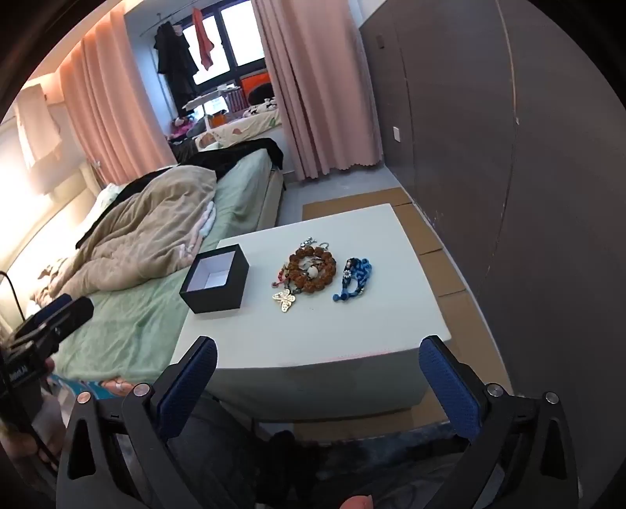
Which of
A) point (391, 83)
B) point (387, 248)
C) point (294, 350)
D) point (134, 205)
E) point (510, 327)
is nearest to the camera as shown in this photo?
point (294, 350)

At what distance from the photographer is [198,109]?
195.7 cm

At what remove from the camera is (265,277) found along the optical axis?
1.498 feet

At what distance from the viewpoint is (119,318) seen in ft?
1.547

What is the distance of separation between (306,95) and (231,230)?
126.0cm

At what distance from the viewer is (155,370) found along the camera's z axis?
34.0cm

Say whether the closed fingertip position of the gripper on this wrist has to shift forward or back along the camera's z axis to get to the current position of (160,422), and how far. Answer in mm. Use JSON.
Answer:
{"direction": "back", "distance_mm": 75}

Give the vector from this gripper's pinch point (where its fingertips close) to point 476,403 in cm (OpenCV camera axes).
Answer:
(5.1, 0.7, -7.3)

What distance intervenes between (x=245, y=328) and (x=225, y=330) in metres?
0.039

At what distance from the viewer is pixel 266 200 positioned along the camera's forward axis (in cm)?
119.7

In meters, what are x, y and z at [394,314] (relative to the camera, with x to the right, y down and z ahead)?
(0.111, 0.064, 0.326)

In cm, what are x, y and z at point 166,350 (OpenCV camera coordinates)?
(-28.5, 15.3, 37.7)

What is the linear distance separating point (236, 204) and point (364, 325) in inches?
27.08

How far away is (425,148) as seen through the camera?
0.952 meters

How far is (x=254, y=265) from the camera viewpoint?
1.624ft

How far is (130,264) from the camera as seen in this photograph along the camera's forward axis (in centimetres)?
52.8

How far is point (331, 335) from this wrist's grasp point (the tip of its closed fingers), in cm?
20.8

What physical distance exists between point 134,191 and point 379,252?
3.441 ft

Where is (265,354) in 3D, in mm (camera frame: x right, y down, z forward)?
(-74, 123, 329)

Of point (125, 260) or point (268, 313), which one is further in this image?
point (125, 260)

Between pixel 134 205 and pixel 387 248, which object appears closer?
pixel 387 248

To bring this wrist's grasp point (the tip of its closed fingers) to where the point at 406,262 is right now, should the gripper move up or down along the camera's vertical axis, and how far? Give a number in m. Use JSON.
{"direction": "up", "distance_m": 0.049}

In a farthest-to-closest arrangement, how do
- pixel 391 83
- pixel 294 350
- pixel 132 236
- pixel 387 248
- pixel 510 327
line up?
pixel 391 83 > pixel 132 236 > pixel 510 327 > pixel 387 248 > pixel 294 350

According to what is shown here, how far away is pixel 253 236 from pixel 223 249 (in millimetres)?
126

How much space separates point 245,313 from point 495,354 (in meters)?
0.782

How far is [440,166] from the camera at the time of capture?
2.811ft

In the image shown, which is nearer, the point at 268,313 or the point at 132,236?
the point at 268,313
